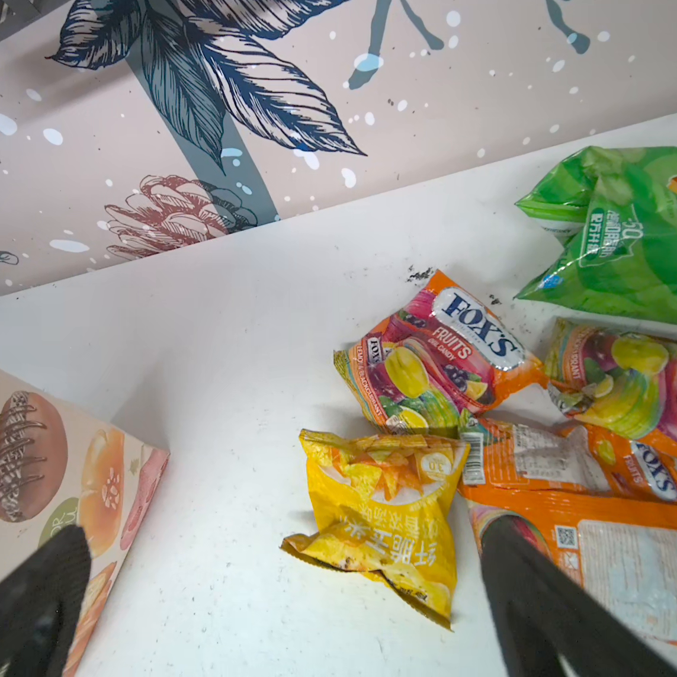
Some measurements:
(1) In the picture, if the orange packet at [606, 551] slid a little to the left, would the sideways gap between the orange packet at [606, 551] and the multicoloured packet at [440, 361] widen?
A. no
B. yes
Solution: A
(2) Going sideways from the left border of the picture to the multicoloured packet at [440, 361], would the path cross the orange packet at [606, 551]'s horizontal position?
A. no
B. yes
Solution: A
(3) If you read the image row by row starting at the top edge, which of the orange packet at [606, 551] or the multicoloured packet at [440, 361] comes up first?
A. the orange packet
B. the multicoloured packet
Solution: B
